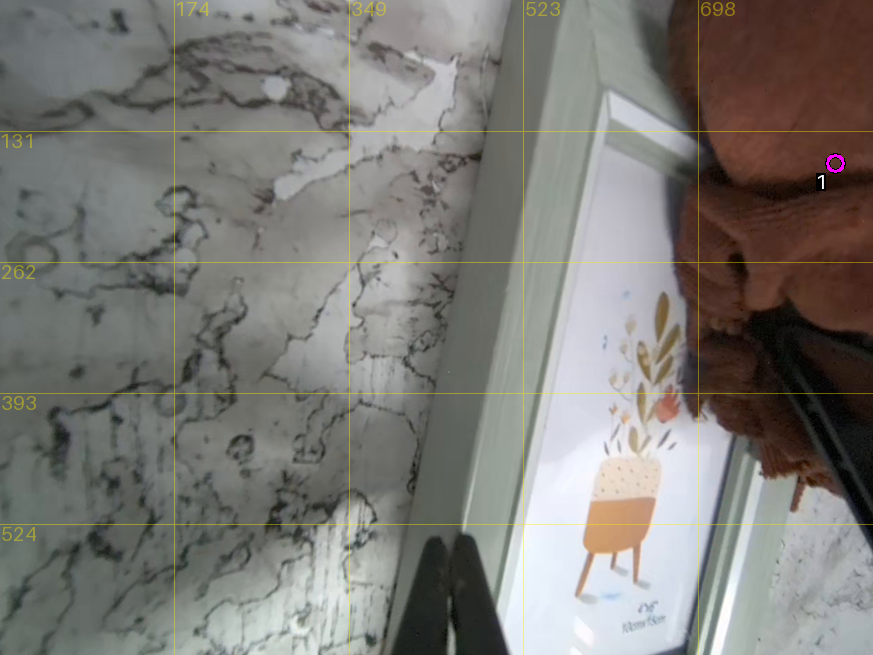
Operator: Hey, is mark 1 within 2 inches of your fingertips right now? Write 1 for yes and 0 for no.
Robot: 0
